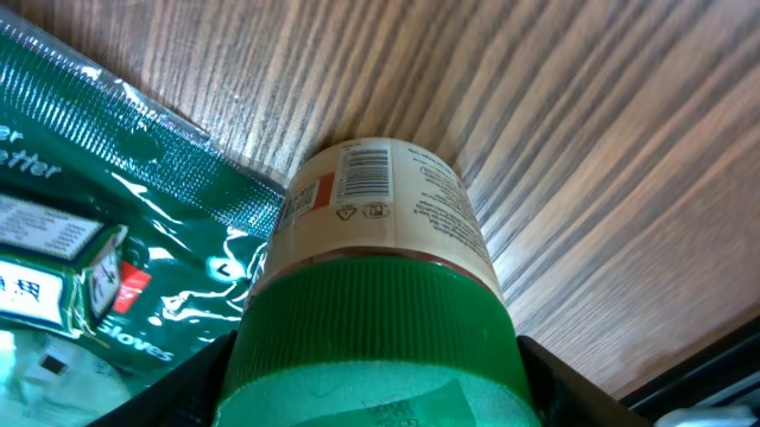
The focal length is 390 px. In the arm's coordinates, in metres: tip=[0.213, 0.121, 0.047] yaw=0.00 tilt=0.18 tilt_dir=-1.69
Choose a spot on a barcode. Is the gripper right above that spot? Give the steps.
Barcode: at (365, 172)
Where the gripper would land: (380, 211)
Error right in the image ≈ -0.004 m
Error up in the image ≈ 0.032 m
Image right, in the arm's axes = (cos(yaw), sin(yaw)) = (cos(0.00), sin(0.00)) = (1.000, 0.000)
Image up, in the arm's axes = (-sin(yaw), cos(yaw)) = (0.000, 1.000)
Move = error right × image right + error up × image up = -0.004 × (1.000, 0.000) + 0.032 × (0.000, 1.000) = (-0.004, 0.032) m
Target = tip + move = (0.213, 0.121) + (-0.004, 0.032) = (0.209, 0.153) m
Length of the move = √((-0.004)² + 0.032²) = 0.032 m
Lined up (within 0.02 m)? 0.032 ≥ 0.02, so no
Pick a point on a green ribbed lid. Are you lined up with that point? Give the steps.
Green ribbed lid: at (374, 344)
Where the gripper would land: (380, 211)
Error right in the image ≈ 0.001 m
Error up in the image ≈ 0.028 m (as if seen from straight overhead; perspective puts the point's pixel below the landing spot)
Image right, in the arm's axes = (cos(yaw), sin(yaw)) = (cos(0.00), sin(0.00)) = (1.000, 0.000)
Image up, in the arm's axes = (-sin(yaw), cos(yaw)) = (0.000, 1.000)
Move = error right × image right + error up × image up = 0.001 × (1.000, 0.000) + 0.028 × (0.000, 1.000) = (0.001, 0.028) m
Target = tip + move = (0.213, 0.121) + (0.001, 0.028) = (0.214, 0.149) m
Length of the move = √(0.001² + 0.028²) = 0.028 m
Lined up (within 0.02 m)? 0.028 ≥ 0.02, so no
